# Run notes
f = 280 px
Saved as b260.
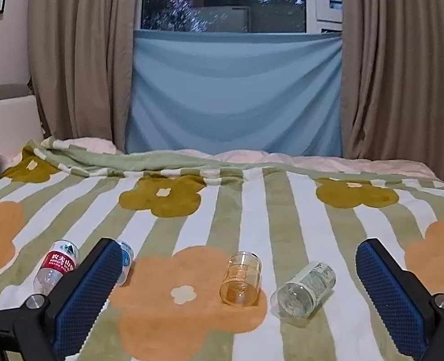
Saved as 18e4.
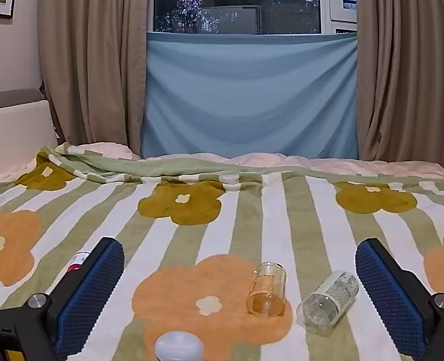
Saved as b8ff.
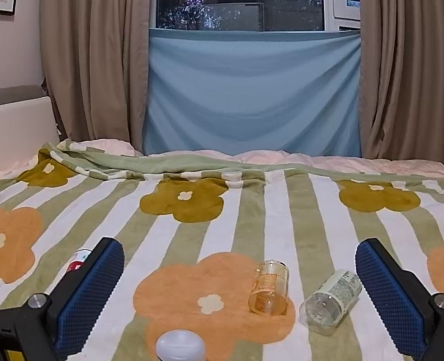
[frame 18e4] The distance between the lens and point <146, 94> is 127.0 cm.
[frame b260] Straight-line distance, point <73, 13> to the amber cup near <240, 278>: 129.1 cm.
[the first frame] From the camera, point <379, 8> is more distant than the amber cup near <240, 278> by 46.9 cm.
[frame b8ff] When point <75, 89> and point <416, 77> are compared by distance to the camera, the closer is point <416, 77>.
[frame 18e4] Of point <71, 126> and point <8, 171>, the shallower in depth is point <8, 171>.
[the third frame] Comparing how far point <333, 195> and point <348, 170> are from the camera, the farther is point <348, 170>.
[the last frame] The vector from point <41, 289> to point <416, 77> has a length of 145.6 cm.
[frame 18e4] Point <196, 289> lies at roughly 47.5 cm from the camera.
